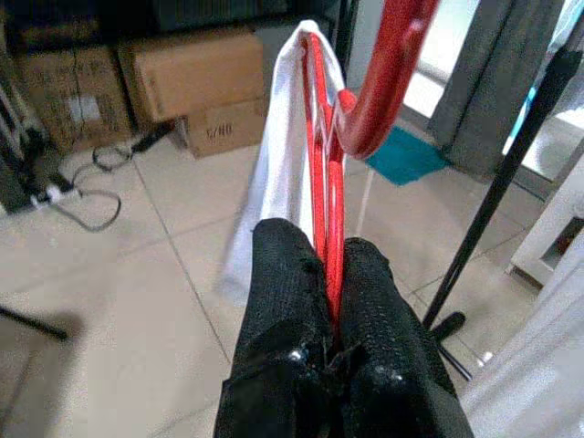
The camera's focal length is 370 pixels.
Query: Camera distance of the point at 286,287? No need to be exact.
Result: Looks like 3 in.
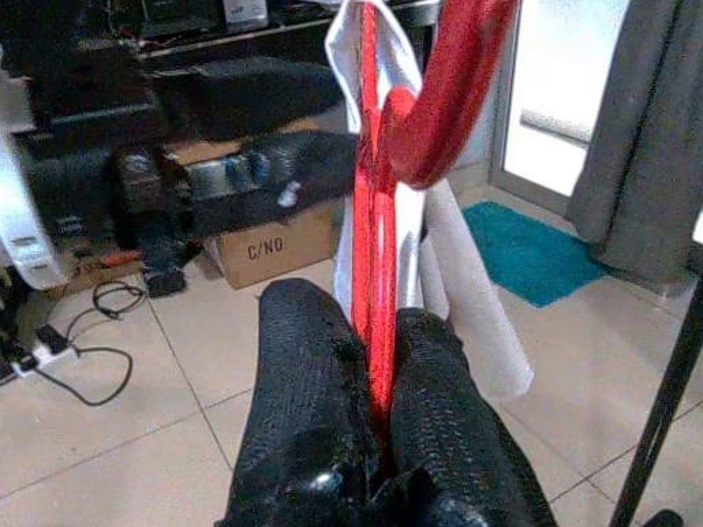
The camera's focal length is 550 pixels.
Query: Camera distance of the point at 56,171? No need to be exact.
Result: Looks like 6 in.
